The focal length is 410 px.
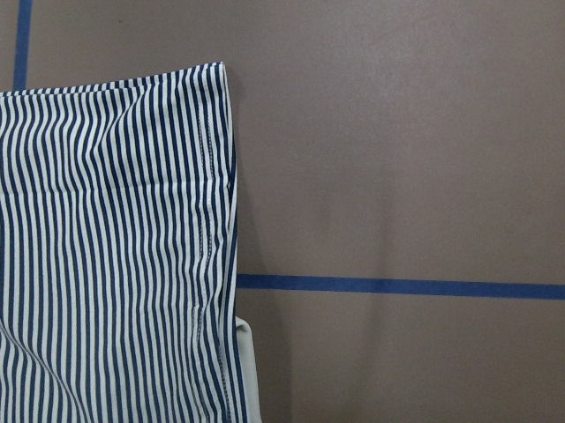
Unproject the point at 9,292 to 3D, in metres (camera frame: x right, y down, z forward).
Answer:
(-0.189, 0.057, 0.281)

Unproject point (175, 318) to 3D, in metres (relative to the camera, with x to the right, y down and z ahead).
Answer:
(-0.072, 0.072, 0.270)

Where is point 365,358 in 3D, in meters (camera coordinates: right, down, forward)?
(0.055, 0.099, 0.272)

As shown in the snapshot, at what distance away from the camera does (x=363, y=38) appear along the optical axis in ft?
0.946

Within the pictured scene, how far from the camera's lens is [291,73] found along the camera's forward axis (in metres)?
0.288

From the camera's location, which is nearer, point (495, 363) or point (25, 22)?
point (495, 363)

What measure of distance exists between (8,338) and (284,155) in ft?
0.752

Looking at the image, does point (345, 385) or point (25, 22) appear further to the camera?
point (25, 22)

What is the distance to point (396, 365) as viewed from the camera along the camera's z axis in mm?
271

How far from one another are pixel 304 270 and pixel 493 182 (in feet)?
0.463

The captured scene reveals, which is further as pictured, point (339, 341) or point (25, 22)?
point (25, 22)

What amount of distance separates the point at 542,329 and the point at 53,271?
1.090 feet

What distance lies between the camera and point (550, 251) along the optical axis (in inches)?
10.68

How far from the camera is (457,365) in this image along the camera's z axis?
0.269 m

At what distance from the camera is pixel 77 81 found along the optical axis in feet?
0.970

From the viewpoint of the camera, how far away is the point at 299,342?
0.898 ft

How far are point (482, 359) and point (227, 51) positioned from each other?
10.78 inches

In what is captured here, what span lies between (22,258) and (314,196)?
8.16 inches

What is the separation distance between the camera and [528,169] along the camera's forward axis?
0.276 m

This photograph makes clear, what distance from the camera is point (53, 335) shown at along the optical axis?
0.907ft

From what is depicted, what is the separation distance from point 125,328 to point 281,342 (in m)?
0.105
